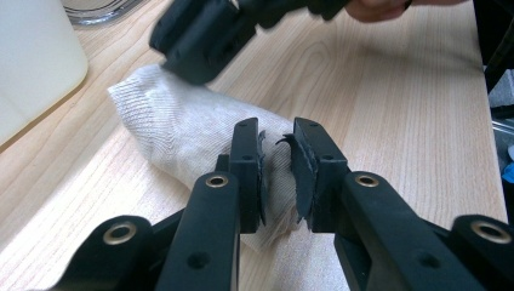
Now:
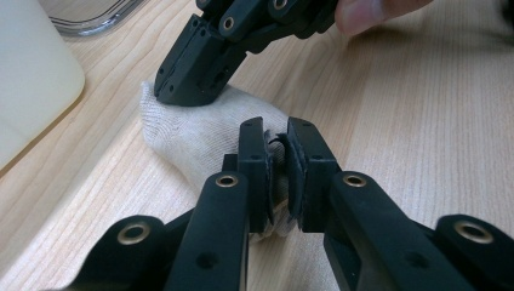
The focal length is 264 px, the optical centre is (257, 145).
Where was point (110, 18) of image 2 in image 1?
[114, 10]
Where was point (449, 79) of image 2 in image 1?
[429, 95]
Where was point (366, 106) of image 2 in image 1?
[358, 112]
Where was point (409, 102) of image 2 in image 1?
[395, 112]
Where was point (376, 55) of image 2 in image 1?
[366, 68]
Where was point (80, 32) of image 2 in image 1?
[81, 20]
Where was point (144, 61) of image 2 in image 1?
[148, 54]
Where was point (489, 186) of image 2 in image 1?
[461, 188]
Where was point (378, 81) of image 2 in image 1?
[368, 92]
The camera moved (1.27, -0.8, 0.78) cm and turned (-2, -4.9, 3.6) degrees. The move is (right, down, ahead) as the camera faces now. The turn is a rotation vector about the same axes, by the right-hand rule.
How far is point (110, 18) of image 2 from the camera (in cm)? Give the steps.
In image 1: (114, 10)
Lens distortion: small
Corrected for the turn = (114, 10) rotated by (2, 4.9, -3.6) degrees = (132, 13)
Disparity in x = 132 - 110 = 22 px
Pixels from centre = 132 - 257 = -125 px
Depth = (focal length * move right - pixels from centre * move ahead) / disparity = (264 * 1.27 - (-125) * 0.78) / 22 = (335.28 - (-97.5)) / 22 = 432.78 / 22 = 19.7 cm
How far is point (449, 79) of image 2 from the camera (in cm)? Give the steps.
In image 1: (429, 95)
Lens distortion: small
Corrected for the turn = (429, 95) rotated by (2, 4.9, -3.6) degrees = (461, 70)
Disparity in x = 461 - 449 = 12 px
Pixels from centre = 461 - 257 = 204 px
Depth = (focal length * move right - pixels from centre * move ahead) / disparity = (264 * 1.27 - 204 * 0.78) / 12 = (335.28 - 159.12) / 12 = 176.16 / 12 = 14.7 cm
